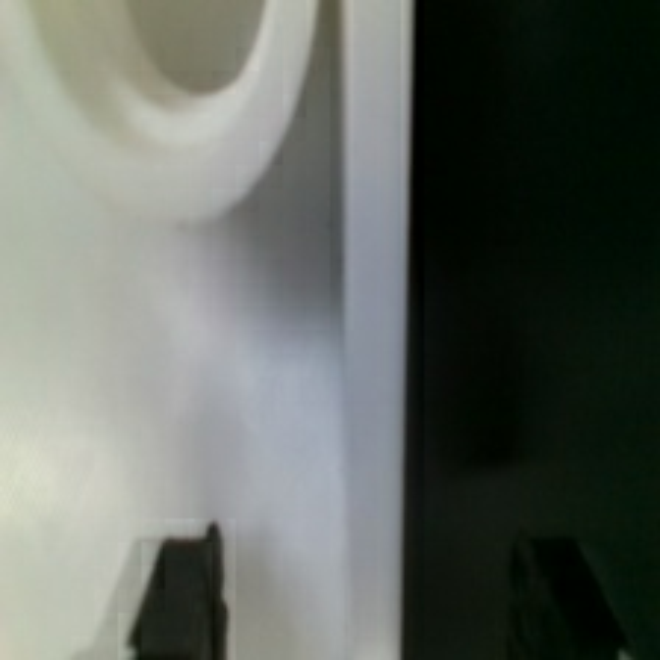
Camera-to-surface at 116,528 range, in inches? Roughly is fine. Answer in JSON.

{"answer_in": 4}

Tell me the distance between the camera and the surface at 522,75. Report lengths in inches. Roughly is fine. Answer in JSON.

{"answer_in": 3}

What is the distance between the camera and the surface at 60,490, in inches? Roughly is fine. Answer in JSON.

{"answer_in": 4}

